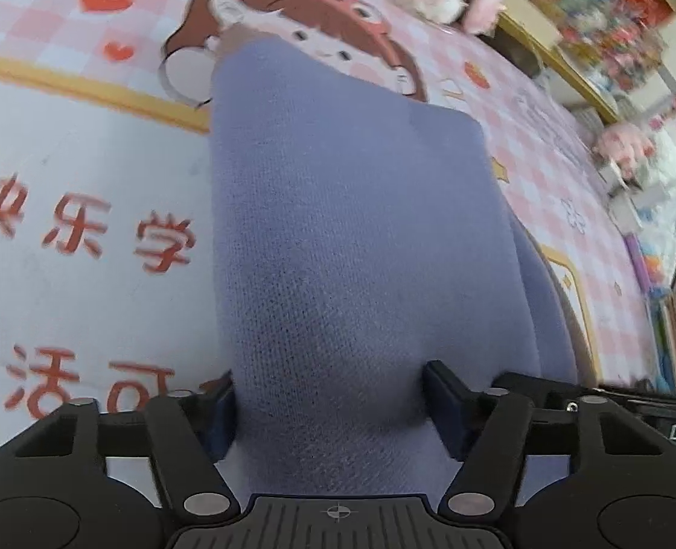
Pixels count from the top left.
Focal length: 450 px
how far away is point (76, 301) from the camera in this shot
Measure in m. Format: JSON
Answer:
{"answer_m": 0.15}
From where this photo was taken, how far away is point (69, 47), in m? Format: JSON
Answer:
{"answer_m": 0.19}
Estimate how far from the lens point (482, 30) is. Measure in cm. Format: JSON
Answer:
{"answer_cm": 44}
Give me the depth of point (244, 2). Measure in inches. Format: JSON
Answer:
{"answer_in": 11}
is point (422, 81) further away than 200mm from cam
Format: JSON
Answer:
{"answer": true}
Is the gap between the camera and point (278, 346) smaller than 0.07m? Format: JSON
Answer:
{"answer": false}
